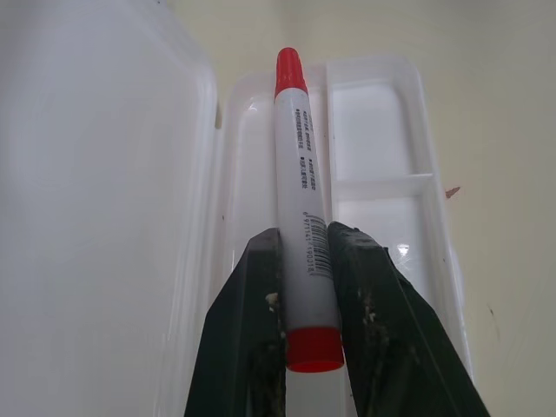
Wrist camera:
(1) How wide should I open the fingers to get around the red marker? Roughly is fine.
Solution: ~14 millimetres
